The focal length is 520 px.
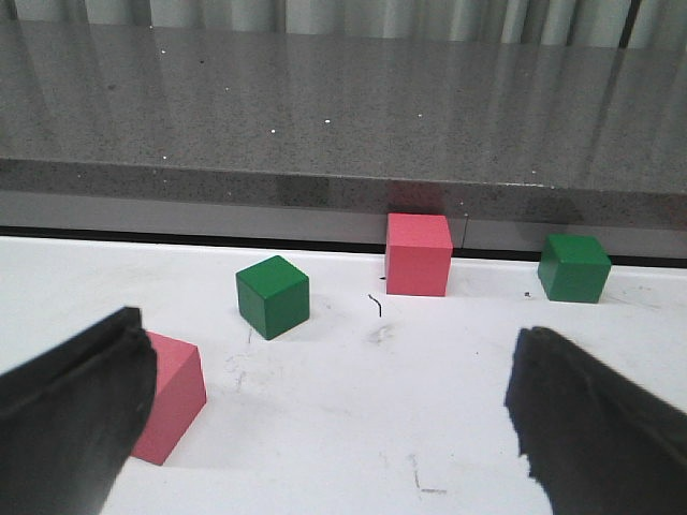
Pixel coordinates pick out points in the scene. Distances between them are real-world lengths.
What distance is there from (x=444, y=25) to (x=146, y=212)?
0.77 meters

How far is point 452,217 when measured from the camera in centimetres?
55.6

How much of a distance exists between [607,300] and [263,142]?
40.1 cm

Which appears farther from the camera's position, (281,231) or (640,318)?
(281,231)

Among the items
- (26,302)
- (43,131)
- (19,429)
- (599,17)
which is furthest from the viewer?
(599,17)

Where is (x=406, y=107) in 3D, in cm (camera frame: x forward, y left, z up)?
(71.6, -8.4, 17.1)

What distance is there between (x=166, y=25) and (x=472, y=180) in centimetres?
83.8

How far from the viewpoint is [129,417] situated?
0.306 feet

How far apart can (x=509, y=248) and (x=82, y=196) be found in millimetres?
466

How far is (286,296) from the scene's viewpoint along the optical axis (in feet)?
1.50

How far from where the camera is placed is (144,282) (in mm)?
532

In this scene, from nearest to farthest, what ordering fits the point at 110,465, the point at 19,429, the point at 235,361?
the point at 19,429, the point at 110,465, the point at 235,361

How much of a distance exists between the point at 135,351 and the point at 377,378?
14.22 inches

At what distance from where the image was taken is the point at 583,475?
8.3 centimetres

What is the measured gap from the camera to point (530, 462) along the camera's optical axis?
9.9 cm

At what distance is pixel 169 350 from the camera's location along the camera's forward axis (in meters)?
0.37

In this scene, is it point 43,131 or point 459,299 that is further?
point 43,131

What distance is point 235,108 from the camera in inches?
27.28

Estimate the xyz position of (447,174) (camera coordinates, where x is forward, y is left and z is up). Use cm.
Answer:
(54.5, -10.6, 6.1)

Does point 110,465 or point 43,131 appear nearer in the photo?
point 110,465

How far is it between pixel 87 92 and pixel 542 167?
0.60 metres

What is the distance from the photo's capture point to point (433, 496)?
35.0 centimetres

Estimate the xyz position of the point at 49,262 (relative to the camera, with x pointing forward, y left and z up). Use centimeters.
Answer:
(55.7, 30.9, -3.0)
